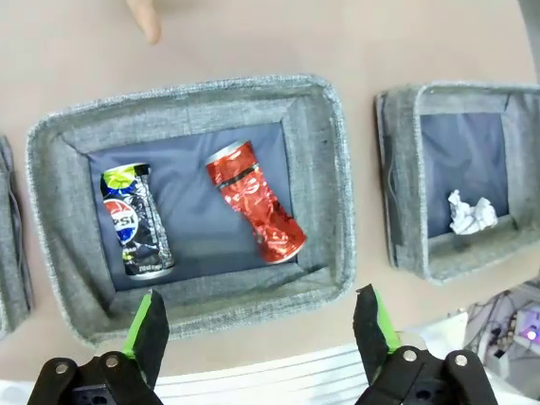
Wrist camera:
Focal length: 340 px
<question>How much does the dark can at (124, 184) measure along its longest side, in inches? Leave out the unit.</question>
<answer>4.3</answer>
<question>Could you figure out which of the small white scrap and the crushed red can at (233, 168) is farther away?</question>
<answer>small white scrap</answer>
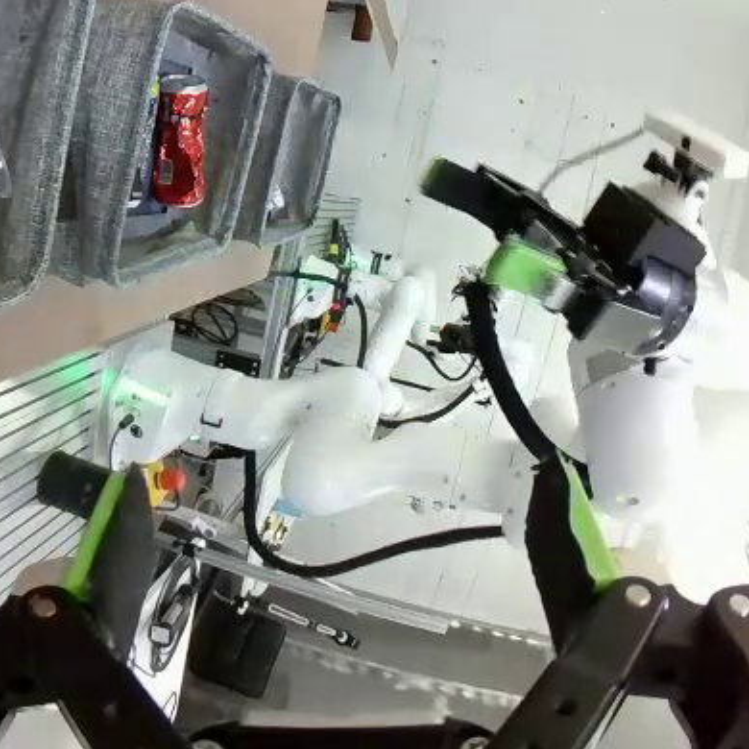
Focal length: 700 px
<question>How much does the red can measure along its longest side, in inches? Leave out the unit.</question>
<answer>5.1</answer>
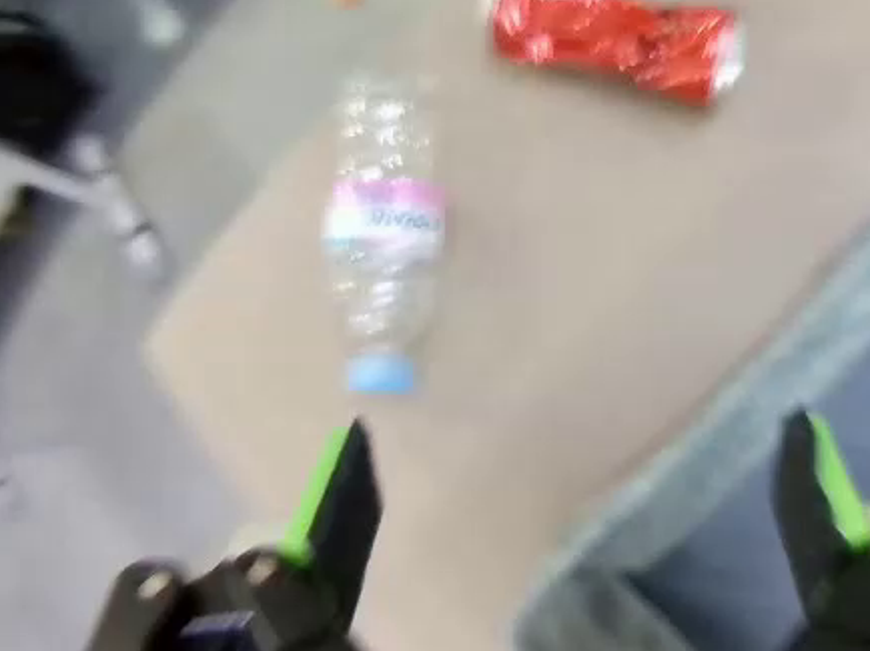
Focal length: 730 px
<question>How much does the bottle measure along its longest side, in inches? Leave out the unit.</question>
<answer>6.2</answer>
